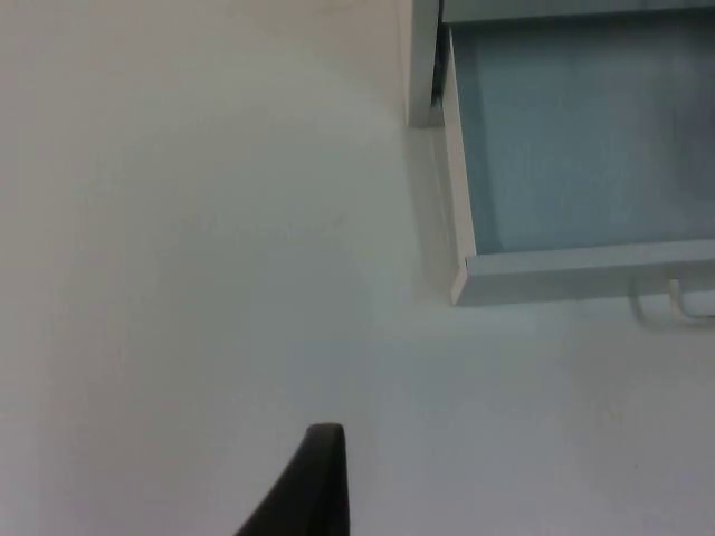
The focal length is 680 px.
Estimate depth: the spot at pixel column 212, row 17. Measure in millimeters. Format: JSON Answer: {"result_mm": 543}
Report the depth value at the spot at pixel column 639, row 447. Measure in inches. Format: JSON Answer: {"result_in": 15.8}
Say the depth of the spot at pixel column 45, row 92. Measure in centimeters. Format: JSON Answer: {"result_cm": 51.8}
